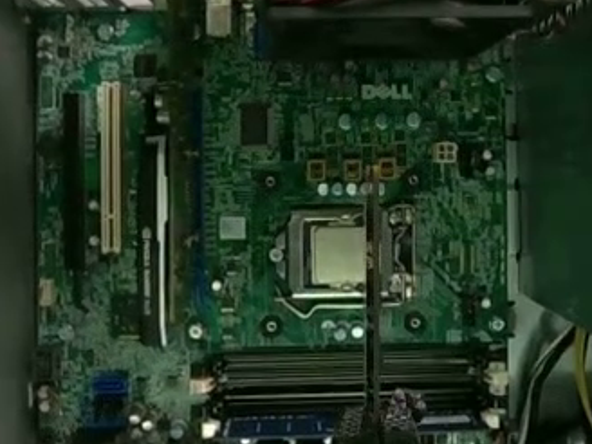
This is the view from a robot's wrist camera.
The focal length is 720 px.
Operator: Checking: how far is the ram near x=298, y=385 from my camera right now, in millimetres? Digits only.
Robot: 382
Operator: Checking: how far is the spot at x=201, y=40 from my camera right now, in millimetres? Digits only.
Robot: 362
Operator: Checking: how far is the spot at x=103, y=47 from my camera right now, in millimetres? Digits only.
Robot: 370
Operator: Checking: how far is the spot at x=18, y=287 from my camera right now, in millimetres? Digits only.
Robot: 363
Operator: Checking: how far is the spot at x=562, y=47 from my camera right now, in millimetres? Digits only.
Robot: 307
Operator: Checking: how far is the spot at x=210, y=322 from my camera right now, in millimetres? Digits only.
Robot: 380
